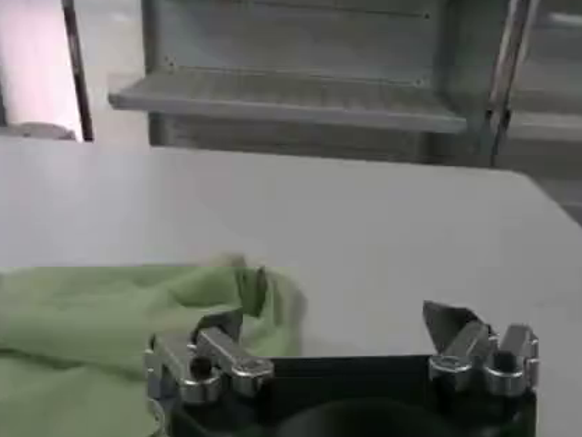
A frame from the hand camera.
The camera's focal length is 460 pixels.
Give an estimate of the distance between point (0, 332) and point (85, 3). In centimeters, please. Straight line: 163.3 centimeters.
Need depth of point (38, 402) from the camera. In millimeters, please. About 265 millimeters.
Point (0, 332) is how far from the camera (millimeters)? Depth: 313 millimeters.
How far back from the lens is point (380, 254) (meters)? It's 0.424 meters away.
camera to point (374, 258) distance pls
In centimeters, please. Roughly 41.9 centimeters from the viewpoint.
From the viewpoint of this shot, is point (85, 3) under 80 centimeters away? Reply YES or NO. NO
